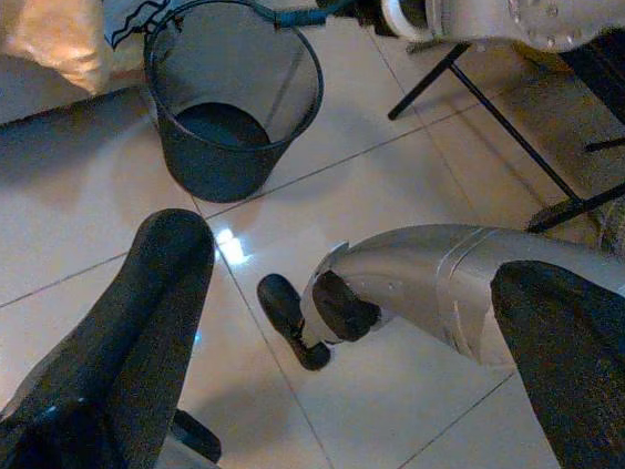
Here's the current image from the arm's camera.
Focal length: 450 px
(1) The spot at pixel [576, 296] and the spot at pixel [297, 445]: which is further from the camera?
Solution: The spot at pixel [297, 445]
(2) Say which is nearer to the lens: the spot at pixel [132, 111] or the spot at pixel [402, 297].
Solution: The spot at pixel [402, 297]
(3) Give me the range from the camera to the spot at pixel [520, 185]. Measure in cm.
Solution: 109.1 cm
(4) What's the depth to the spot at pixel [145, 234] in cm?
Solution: 9.2 cm
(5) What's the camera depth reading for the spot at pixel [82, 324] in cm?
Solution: 6.8 cm
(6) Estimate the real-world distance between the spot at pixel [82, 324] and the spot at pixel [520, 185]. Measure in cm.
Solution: 116.3 cm
